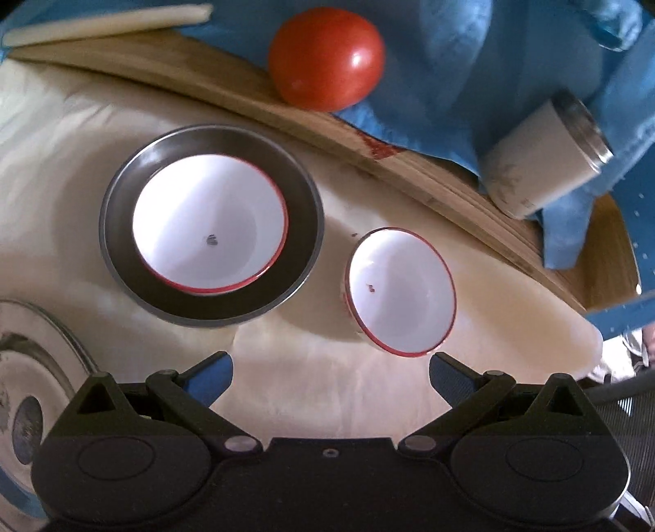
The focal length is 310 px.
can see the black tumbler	N
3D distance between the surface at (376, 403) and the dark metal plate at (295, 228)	133 millimetres
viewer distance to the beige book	Not in frame
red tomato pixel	(327, 59)
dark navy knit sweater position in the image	Not in this picture
